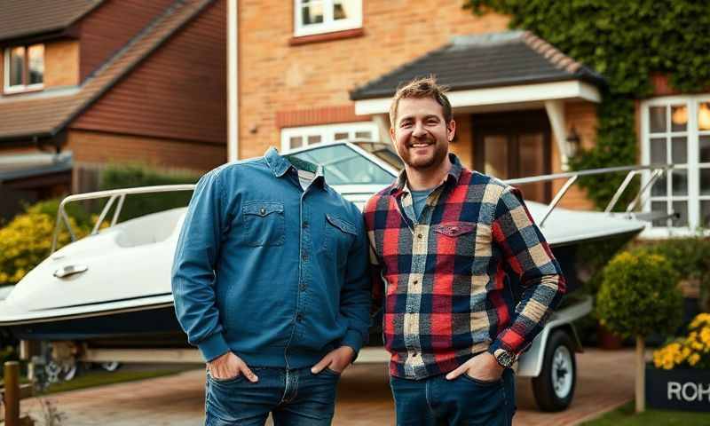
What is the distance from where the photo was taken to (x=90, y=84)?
752 inches

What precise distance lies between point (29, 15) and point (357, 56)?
9818mm

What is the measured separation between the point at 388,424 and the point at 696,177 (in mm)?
6352

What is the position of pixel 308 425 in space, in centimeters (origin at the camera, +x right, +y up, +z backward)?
(-16, -71, -318)

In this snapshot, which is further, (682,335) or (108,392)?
(682,335)

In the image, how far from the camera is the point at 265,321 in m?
3.12

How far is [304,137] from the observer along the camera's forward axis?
1425 cm

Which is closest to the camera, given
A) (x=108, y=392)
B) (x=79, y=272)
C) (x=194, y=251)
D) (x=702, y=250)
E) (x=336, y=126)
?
(x=194, y=251)

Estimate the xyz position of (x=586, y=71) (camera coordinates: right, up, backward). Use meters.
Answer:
(2.74, 1.68, -11.23)

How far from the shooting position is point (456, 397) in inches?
123

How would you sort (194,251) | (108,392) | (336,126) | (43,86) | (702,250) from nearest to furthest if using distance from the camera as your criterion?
(194,251) < (108,392) < (702,250) < (336,126) < (43,86)

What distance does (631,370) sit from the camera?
9.48m

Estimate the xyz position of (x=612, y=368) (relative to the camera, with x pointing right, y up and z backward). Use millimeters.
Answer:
(2627, -1587, -9672)

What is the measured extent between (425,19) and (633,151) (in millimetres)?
3546

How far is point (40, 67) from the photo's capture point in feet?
65.5

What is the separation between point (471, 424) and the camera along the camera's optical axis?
10.3 ft

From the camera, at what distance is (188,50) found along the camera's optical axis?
814 inches

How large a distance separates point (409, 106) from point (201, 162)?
710 inches

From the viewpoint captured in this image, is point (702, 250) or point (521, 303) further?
point (702, 250)

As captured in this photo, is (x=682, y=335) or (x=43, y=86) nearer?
(x=682, y=335)

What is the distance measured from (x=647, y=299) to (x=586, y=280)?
0.80 meters

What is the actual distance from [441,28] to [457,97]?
1791 millimetres

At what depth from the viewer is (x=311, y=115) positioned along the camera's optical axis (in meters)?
14.1
